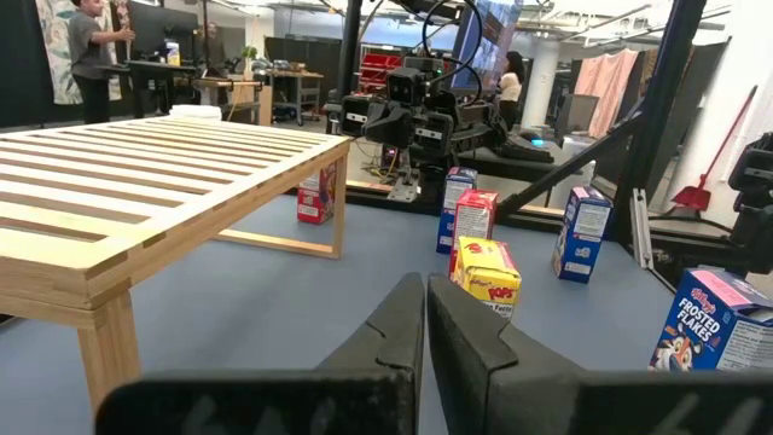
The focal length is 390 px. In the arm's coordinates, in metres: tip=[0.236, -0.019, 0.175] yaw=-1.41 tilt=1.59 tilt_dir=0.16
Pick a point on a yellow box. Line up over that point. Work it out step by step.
Yellow box: at (487, 276)
Where the gripper would land: below the image
Gap right in the image: about 0.066 m
Gap up in the image: about 0.152 m
Image right, in the arm's axes = (cos(yaw), sin(yaw)) = (cos(-1.41), sin(-1.41)) = (0.160, -0.987)
Image up, in the arm's axes = (-sin(yaw), cos(yaw)) = (0.987, 0.160)
Move = gap right * image right + gap up * image up = 0.066 * (0.160, -0.987) + 0.152 * (0.987, 0.160) = (0.161, -0.041) m
Goal = tip + move = (0.236, -0.019) + (0.161, -0.041) = (0.397, -0.060) m
Distance to move = sqrt(0.161^2 + (-0.041)^2) = 0.166 m
Lined up already (within 0.02 m)? 0.166 >= 0.02, so no
